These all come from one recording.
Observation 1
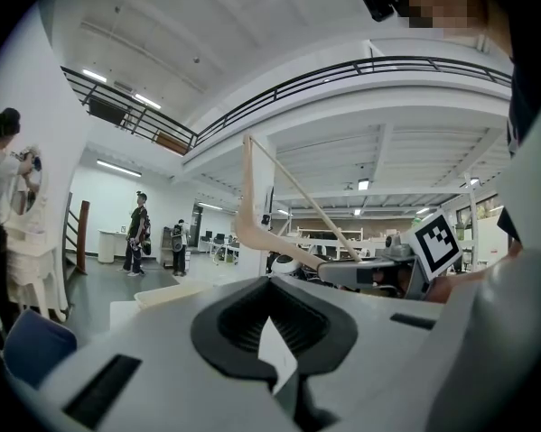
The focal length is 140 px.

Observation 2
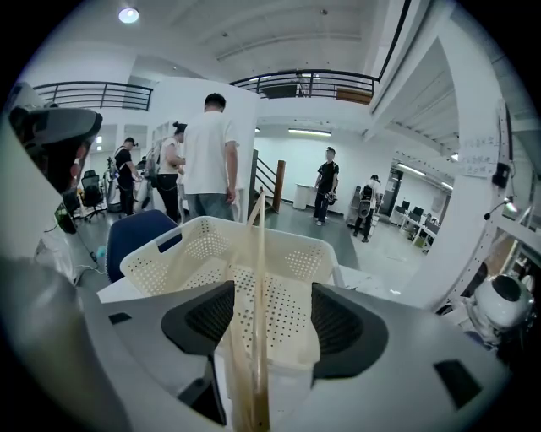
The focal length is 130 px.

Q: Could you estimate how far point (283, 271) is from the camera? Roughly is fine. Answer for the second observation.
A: Roughly 0.3 metres.
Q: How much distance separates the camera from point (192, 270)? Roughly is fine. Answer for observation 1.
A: Roughly 3.9 metres.
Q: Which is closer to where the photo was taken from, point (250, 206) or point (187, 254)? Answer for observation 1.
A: Point (250, 206).
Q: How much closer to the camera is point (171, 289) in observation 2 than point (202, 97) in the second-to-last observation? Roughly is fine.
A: 3.6 metres.
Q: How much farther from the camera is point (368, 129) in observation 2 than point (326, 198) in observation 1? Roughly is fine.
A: 0.8 metres.
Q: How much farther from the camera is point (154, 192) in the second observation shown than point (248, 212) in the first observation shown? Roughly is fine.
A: 1.6 metres.
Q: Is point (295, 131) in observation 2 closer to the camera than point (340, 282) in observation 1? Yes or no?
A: No.
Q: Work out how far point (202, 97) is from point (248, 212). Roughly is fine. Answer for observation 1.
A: Roughly 6.3 metres.
